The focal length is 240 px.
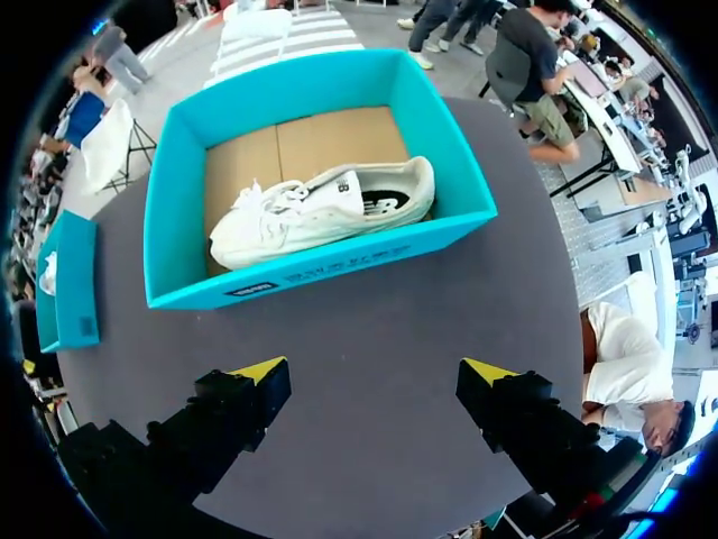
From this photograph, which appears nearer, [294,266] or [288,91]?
[294,266]

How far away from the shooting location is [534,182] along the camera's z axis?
1.305 feet

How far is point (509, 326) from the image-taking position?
34.6 centimetres

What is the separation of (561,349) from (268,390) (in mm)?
520

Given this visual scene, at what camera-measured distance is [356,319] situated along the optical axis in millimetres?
318

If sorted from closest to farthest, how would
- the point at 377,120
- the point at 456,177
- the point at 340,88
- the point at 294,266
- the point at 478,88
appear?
1. the point at 294,266
2. the point at 456,177
3. the point at 340,88
4. the point at 377,120
5. the point at 478,88

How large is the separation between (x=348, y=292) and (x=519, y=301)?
0.291 meters

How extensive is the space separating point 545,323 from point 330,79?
1.858ft

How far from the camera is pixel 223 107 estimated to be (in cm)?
23.9

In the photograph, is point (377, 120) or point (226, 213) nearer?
point (226, 213)

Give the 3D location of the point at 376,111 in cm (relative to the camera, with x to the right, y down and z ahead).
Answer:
(0.4, -30.1, 35.7)

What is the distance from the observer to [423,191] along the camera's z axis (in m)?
0.227

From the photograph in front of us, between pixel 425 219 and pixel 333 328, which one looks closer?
pixel 333 328

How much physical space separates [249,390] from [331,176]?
0.219 meters

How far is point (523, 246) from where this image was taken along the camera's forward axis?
369 mm

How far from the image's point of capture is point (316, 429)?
11.44 inches

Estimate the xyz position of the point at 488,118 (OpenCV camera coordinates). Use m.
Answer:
(0.263, -0.364, 0.409)

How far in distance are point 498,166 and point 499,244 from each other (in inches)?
6.65

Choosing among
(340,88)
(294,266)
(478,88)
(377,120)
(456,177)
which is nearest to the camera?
(294,266)

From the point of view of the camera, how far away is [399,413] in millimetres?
308

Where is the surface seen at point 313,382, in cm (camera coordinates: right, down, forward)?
(-8.5, 14.8, 30.0)

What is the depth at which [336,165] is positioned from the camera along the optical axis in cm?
33.7

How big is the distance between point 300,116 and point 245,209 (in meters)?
0.226
